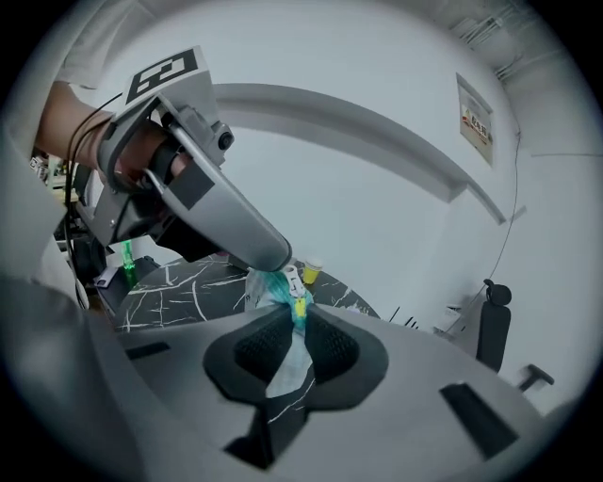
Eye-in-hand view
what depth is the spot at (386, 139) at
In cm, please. approx. 58.7 centimetres
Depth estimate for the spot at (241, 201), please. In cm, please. approx. 7.3 centimetres
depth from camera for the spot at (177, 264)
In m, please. approx. 0.400 metres
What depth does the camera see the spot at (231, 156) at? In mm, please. approx. 639 millimetres
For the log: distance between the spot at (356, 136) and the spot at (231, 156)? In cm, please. approx. 64.8 centimetres
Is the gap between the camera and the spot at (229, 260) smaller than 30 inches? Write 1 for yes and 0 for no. 1
